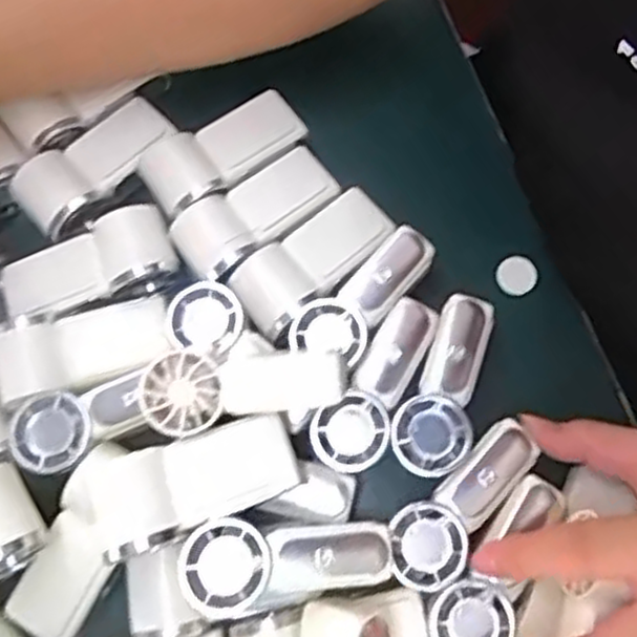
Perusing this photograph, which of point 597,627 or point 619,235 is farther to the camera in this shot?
point 619,235

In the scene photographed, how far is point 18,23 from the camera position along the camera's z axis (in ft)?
1.26

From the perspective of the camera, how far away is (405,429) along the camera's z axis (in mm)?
394

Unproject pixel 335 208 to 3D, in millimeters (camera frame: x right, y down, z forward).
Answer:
(10, -63, 438)

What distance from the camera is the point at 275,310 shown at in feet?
1.39

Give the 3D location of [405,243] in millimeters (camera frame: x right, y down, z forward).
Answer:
(47, -40, 416)

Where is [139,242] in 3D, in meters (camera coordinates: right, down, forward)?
(-0.097, -0.041, 0.428)

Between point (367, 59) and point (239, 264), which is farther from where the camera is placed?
point (367, 59)

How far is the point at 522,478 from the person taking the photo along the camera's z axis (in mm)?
392

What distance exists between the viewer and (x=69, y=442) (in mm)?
405

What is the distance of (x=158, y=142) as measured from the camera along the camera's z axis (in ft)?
1.45

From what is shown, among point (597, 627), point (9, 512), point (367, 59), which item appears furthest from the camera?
point (367, 59)

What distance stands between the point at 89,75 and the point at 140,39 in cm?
3.4

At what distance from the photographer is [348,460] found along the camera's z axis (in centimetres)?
39.5

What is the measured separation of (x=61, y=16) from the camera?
38.6cm

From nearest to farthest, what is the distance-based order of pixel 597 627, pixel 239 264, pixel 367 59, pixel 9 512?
pixel 597 627, pixel 9 512, pixel 239 264, pixel 367 59

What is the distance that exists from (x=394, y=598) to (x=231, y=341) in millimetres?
150

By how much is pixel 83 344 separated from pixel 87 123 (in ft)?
0.42

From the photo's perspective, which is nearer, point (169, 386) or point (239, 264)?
point (169, 386)

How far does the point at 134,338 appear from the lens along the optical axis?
427 millimetres

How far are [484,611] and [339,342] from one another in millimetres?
146

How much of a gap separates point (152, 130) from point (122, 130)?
0.68 inches

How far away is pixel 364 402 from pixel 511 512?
0.09m
